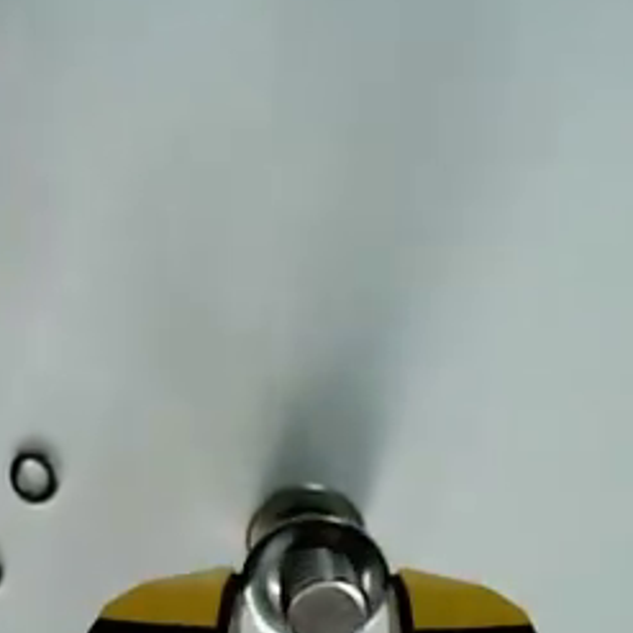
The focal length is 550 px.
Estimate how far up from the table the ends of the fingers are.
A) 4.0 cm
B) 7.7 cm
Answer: A
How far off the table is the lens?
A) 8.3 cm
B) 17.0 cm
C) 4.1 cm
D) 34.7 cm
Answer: B
